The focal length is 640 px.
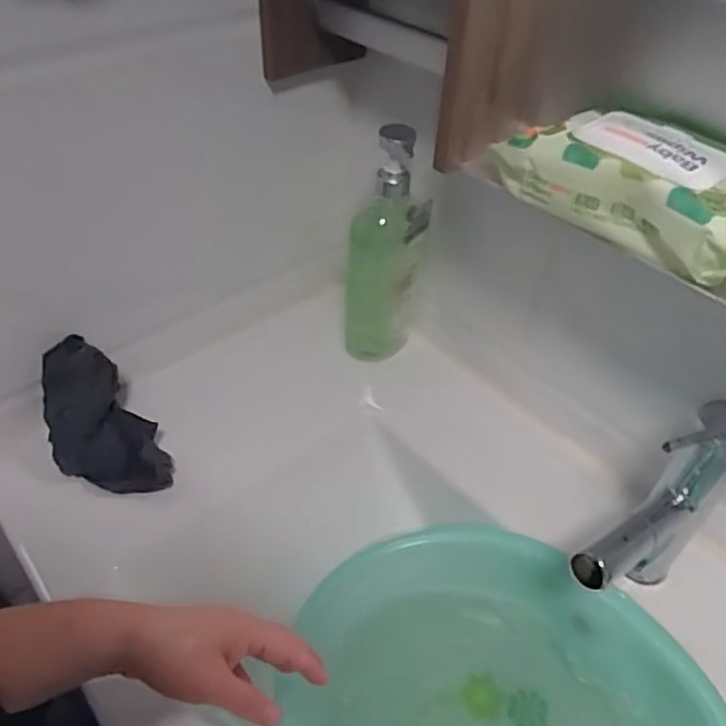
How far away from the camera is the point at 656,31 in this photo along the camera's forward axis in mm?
459

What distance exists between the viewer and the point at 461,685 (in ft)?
2.05

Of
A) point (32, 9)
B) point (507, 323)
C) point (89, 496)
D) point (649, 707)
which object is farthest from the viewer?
point (507, 323)

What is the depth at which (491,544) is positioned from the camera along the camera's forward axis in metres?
0.62

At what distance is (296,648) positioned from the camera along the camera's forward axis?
0.48 meters

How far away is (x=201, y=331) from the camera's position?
2.496 ft

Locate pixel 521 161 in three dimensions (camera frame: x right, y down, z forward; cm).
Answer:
(11.1, -14.1, 44.8)

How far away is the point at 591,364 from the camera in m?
0.68

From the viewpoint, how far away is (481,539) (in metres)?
0.62

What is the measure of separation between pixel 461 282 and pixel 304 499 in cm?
30.0

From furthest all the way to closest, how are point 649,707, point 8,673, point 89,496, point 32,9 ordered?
point 89,496 > point 649,707 > point 32,9 > point 8,673

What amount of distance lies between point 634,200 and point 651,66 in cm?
14.5

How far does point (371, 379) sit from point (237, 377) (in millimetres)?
162

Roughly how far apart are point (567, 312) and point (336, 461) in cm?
29.2

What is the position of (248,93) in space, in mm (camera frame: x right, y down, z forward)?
(-116, -272, 650)

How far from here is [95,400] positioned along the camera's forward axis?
634mm

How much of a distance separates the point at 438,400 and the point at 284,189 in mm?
315

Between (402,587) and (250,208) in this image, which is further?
(250,208)

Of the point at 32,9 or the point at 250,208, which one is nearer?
the point at 32,9

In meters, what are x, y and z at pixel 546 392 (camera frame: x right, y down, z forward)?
(0.207, 0.033, 0.727)

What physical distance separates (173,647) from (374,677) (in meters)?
0.24

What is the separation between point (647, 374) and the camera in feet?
2.09

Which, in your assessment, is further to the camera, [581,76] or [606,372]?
[606,372]
